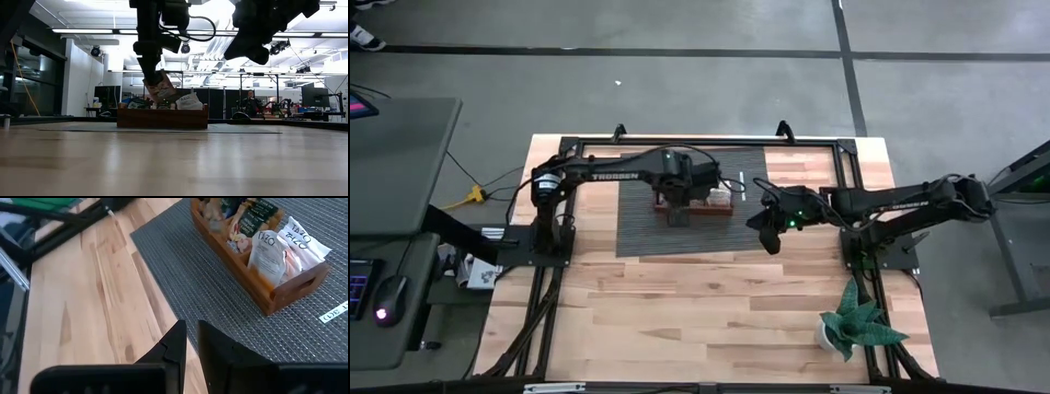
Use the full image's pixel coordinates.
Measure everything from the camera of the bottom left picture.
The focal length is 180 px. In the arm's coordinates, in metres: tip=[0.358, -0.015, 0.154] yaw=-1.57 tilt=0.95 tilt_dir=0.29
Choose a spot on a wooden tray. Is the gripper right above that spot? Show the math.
Wooden tray: pixel (245, 273)
Going straight down, the gripper lands at: (229, 366)
Gap right in the image: about 0.045 m
Gap up in the image: about 0.111 m
Image right, in the arm's axes = (cos(yaw), sin(yaw)) = (cos(-1.57), sin(-1.57)) = (0.001, -1.000)
Image up, in the arm's axes = (-sin(yaw), cos(yaw)) = (1.000, 0.001)
Move = gap right * image right + gap up * image up = 0.045 * (0.001, -1.000) + 0.111 * (1.000, 0.001) = (0.111, -0.045) m
New position = tip + move = (0.358, -0.015) + (0.111, -0.045) = (0.469, -0.060) m
Distance to move = sqrt(0.111^2 + (-0.045)^2) = 0.120 m
Lined up (within 0.02 m)? 0.120 >= 0.02, so no
